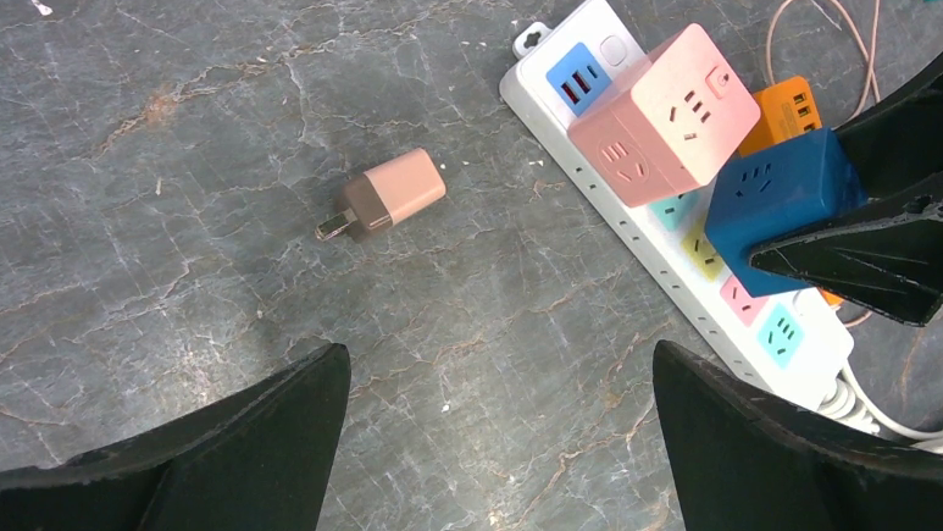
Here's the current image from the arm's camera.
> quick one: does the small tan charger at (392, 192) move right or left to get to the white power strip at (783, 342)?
Right.
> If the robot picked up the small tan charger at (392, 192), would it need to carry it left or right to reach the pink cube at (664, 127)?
Right.
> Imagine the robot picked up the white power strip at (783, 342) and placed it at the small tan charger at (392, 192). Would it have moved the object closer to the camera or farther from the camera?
Closer.
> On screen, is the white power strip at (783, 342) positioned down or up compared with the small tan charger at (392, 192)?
Down.
